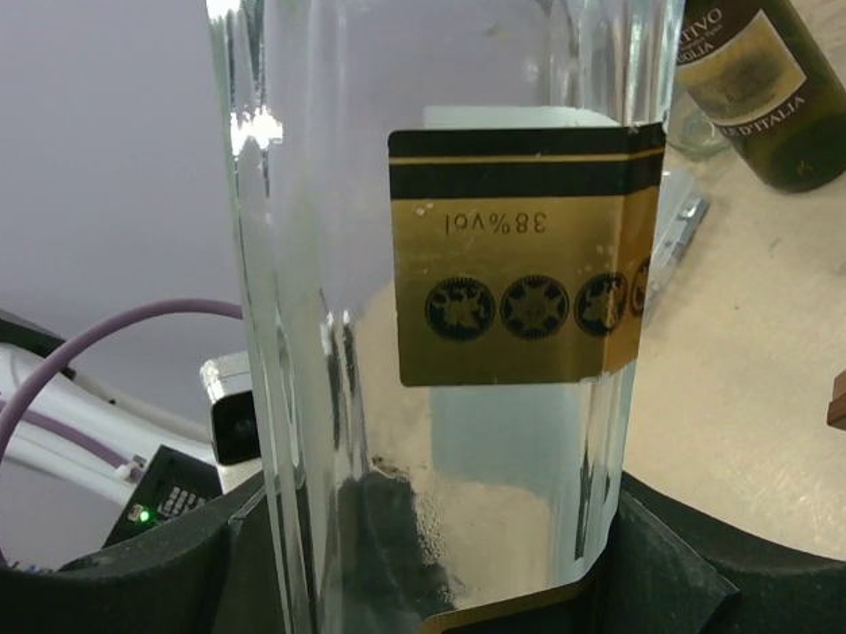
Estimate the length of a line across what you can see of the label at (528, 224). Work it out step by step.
Actual span ≈ 3.2 cm
Opposite edges: (526, 130), (533, 382)
Apparent span = √((533 - 526)² + (382 - 130)²) = 252 px
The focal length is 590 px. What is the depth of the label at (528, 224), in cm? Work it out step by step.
Depth = focal length · actual span / apparent span = 590 · 3.2 / 252 = 7.5 cm
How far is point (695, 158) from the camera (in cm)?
53.2
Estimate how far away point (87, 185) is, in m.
0.694
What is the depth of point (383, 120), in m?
0.067
